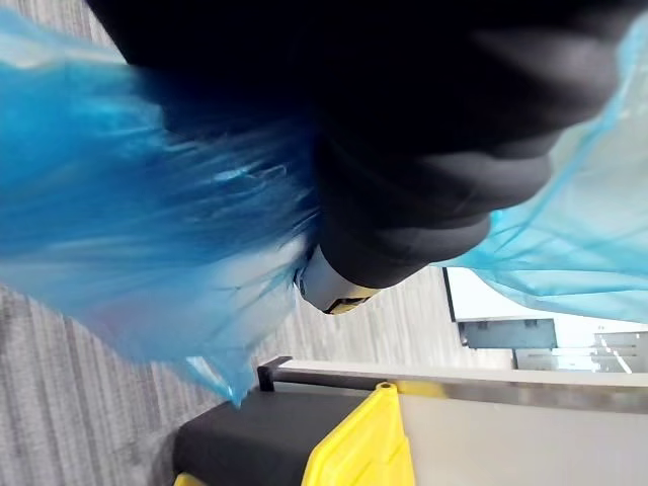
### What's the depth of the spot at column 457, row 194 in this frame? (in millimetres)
63mm.

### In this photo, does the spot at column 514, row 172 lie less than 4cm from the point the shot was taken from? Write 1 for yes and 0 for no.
0

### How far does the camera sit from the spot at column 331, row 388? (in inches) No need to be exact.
30in.

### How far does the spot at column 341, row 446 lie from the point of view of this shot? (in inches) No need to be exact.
19in.

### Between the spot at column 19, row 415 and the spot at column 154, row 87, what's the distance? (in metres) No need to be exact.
0.66m.

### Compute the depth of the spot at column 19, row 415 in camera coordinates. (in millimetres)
470mm.

